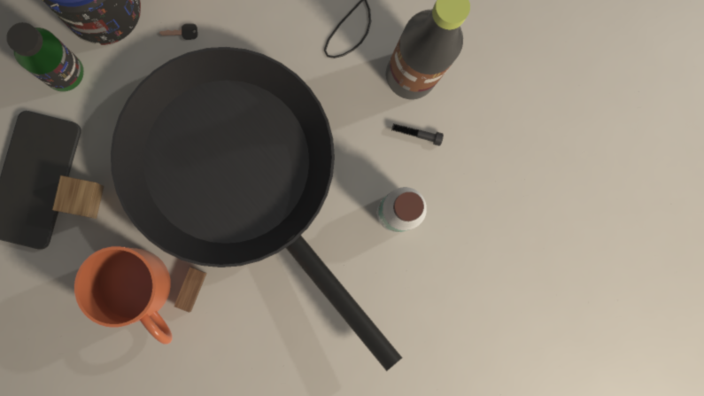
Q1. distance from camera to the block near (190,290)?
A1. 0.816m from the camera.

Q2. How far is the mug near (124,290) from where the picture was taken?
A2. It's 0.825m away.

Q3. Give me the depth of point (197,210).
A3. That's 0.839m.

Q4. From this vantage point, how far off is the key near (183,32)?
A4. The key near (183,32) sits about 0.857m away.

